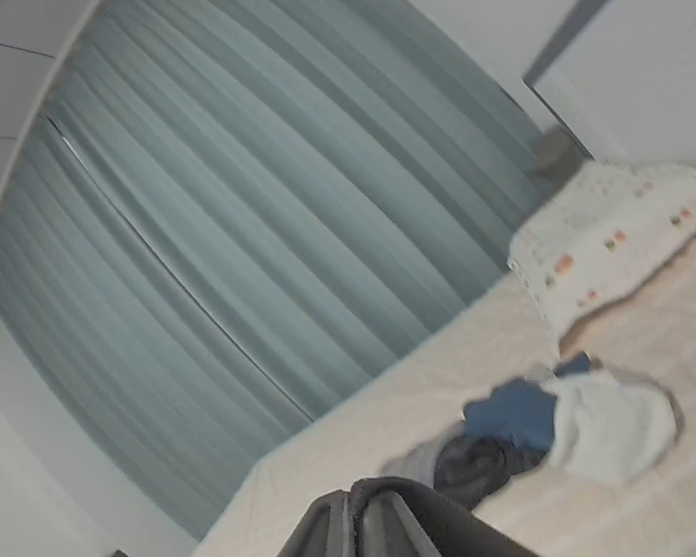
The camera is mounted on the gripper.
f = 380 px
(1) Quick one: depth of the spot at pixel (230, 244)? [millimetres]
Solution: 1765 mm
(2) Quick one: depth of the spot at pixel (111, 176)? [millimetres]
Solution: 1833 mm
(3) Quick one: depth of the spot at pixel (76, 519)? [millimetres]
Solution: 1974 mm
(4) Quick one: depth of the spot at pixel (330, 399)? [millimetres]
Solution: 1829 mm
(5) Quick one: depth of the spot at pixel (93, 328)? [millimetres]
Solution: 2088 mm
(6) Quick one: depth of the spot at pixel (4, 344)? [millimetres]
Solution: 2238 mm
